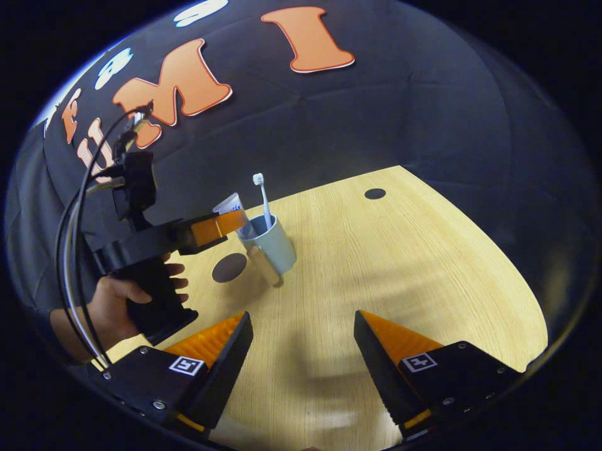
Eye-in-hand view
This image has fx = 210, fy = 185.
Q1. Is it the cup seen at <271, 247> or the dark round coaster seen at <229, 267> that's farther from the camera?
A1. the dark round coaster

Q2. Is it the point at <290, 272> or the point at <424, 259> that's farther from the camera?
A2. the point at <290, 272>

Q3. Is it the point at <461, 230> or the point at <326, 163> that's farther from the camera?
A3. the point at <326, 163>

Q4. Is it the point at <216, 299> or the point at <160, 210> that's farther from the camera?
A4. the point at <160, 210>

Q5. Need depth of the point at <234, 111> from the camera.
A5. 0.412 m

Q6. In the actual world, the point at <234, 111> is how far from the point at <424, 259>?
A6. 0.545 m

